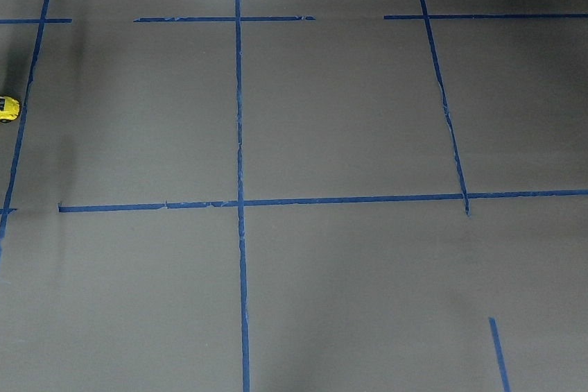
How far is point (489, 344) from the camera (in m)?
0.75
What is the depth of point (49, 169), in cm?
84.5
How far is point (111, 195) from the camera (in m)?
0.83
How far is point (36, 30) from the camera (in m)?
0.96
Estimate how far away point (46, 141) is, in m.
0.86
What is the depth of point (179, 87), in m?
0.92
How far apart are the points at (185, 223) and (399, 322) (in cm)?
38.4
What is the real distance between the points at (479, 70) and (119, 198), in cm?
73.9
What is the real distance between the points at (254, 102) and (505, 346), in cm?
59.0
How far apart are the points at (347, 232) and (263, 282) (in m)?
0.17
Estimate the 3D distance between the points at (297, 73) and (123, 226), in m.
0.43
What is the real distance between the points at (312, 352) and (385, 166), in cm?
34.5
